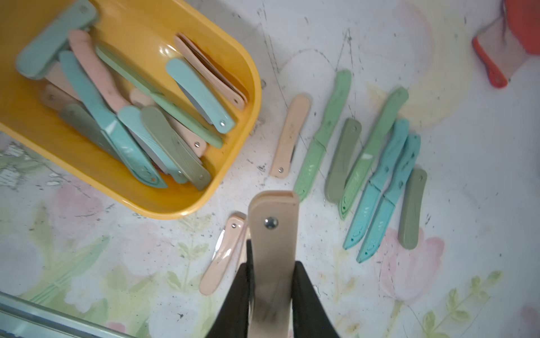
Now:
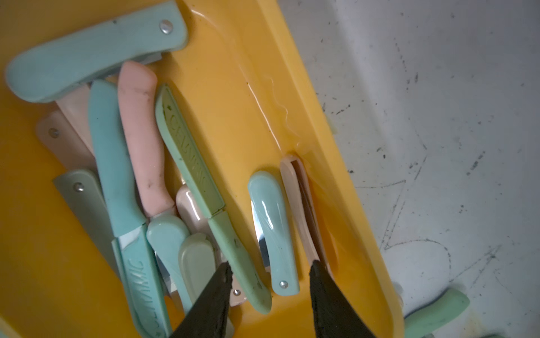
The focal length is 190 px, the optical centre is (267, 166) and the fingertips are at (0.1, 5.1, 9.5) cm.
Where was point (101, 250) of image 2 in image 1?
[98, 143]
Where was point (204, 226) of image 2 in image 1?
[151, 103]
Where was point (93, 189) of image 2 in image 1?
[81, 110]
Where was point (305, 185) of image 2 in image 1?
[192, 46]
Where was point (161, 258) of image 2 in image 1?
[133, 131]
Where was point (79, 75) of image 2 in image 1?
[50, 53]
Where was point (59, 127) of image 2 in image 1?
[53, 92]
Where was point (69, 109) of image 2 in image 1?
[54, 78]
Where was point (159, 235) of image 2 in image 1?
[126, 114]
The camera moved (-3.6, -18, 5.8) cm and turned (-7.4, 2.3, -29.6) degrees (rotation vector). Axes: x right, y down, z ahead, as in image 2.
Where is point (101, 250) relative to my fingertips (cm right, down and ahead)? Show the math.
Same point in image 1: (98, 143)
Lens distortion: small
Without the rotation = (98, 143) rotated by (7.4, -2.3, 29.6) degrees = (118, 26)
Disparity in y = 26 - 250 = -224 px
Pixels from centre = 26 - 166 = -140 px
Depth = (focal length * move down - pixels from centre * move ahead) / disparity = (190 * (-18) - (-140) * 5.8) / (-224) = (-3420 - (-812)) / (-224) = -2608 / (-224) = 11.6 cm
Right of the camera: about -10.2 cm
Down from the camera: about 4.8 cm
From the fingertips = (right, down, depth) - fingertips = (-10.2, 4.8, 11.6) - (0.1, 5.1, 9.5) = (-10.3, -0.3, 2.1) cm
Would closing now pinch that exact spot? no
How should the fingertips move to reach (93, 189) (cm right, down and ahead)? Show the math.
Same point in image 1: (81, 110)
Lens distortion: small
Without the rotation = (81, 110) rotated by (7.4, -2.3, 29.6) degrees = (115, -19)
Disparity in y = -19 - 189 = -208 px
Pixels from centre = -19 - 166 = -185 px
Depth = (focal length * move down - pixels from centre * move ahead) / disparity = (190 * (-18) - (-185) * 5.8) / (-208) = (-3420 - (-1073)) / (-208) = -2347 / (-208) = 11.3 cm
Right of the camera = (x - centre x) * depth / focal length = (93 - 267) * 11.3 / 190 = -10.3 cm
Down from the camera = (y - centre y) * depth / focal length = (189 - 166) * 11.3 / 190 = 1.4 cm
From the fingertips = (right, down, depth) - fingertips = (-10.3, 1.4, 11.3) - (0.1, 5.1, 9.5) = (-10.4, -3.7, 1.8) cm
Would closing now pinch that exact spot? no
